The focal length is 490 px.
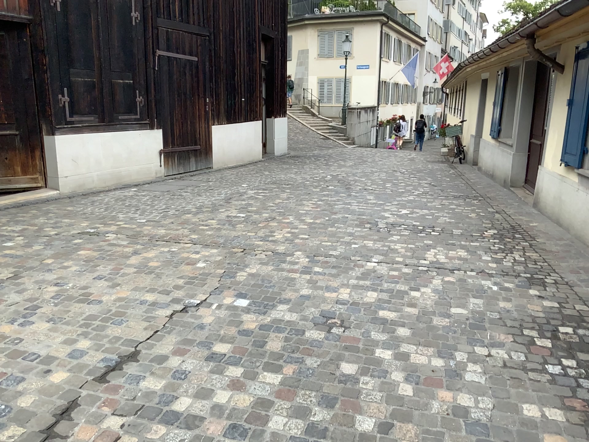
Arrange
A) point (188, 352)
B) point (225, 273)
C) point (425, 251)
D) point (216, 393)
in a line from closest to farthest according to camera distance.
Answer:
point (216, 393) → point (188, 352) → point (225, 273) → point (425, 251)

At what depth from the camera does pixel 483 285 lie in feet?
11.9

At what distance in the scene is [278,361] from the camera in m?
2.59

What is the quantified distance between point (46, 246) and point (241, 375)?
2.98 m

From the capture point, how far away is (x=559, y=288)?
358 cm

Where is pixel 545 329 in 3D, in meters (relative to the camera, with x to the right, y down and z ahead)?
(1.53, 0.64, 2.92)

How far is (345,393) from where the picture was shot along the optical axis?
2311 millimetres

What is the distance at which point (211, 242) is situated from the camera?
471 centimetres

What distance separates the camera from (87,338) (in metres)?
2.82

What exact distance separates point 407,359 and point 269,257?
1.85 metres

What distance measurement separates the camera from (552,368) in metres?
2.51

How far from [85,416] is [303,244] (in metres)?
2.76

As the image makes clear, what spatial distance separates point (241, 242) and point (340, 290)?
57.8 inches

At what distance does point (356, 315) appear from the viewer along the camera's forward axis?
3117mm

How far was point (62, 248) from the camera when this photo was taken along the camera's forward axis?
4.50 metres

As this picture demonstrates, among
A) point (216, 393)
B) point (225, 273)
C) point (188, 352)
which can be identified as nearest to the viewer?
point (216, 393)

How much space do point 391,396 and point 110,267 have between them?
2621 millimetres

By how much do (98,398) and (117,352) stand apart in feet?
1.40

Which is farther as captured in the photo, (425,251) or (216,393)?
(425,251)

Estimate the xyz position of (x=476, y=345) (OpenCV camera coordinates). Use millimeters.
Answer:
(1041, 691, 2730)

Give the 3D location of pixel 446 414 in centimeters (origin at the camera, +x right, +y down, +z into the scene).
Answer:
(69, 85, 215)

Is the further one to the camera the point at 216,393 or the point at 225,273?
the point at 225,273
